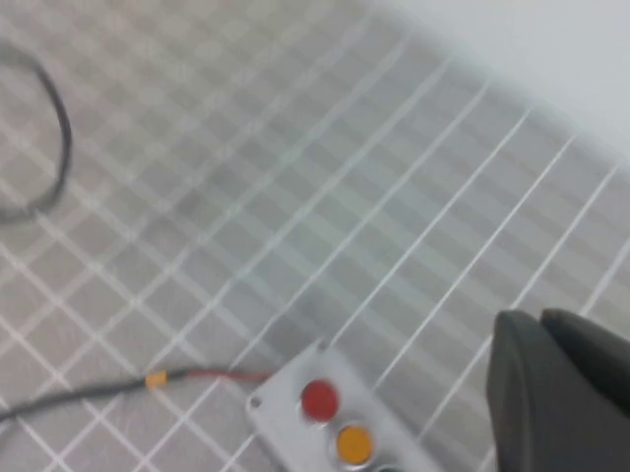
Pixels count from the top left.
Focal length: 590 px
[request] Which is closer to where the photo was taken from, the box at pixel (x=329, y=418) or the surface at (x=57, y=163)?
1: the box at pixel (x=329, y=418) 2: the surface at (x=57, y=163)
[reply] 1
[request] Can you tell how far the surface at (x=37, y=448) is from the camera?
1: 44.1 centimetres 2: 31.4 centimetres
[reply] 1
[request] Out of the surface at (x=254, y=242) and the surface at (x=389, y=421), which is closer in?
1: the surface at (x=389, y=421) 2: the surface at (x=254, y=242)
[reply] 1
